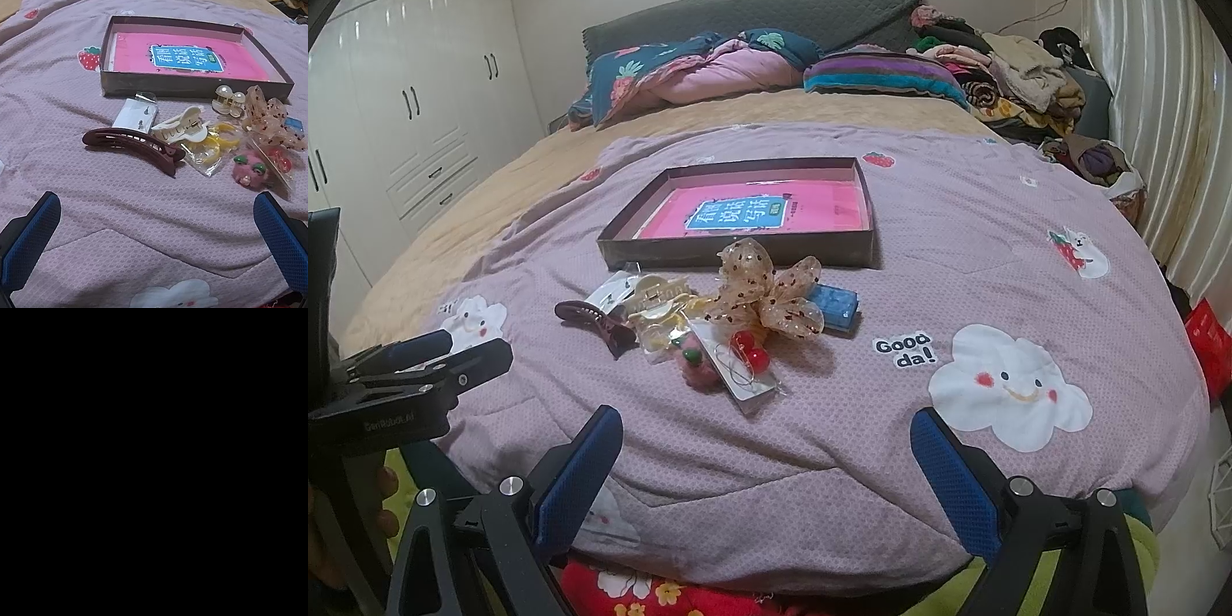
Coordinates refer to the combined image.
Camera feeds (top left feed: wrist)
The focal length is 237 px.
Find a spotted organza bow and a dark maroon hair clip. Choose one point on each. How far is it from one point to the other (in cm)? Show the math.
Spotted organza bow: pixel (271, 122), depth ~ 24.3 cm
Dark maroon hair clip: pixel (133, 148), depth ~ 25.5 cm
Difference across the image ~ 15.6 cm
Depth difference = 25.5 - 24.3 = 1.2 cm
Distance = sqrt(difference across the image**2 + depth difference**2) = sqrt(15.6**2 + 1.2**2) = 15.6 cm
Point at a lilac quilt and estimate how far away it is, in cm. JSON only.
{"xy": [10, 101], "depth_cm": 28.0}
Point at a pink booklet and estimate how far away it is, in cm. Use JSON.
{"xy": [186, 60], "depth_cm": 40.0}
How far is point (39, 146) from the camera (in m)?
0.246
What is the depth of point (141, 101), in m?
0.306
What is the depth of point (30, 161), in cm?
23.2
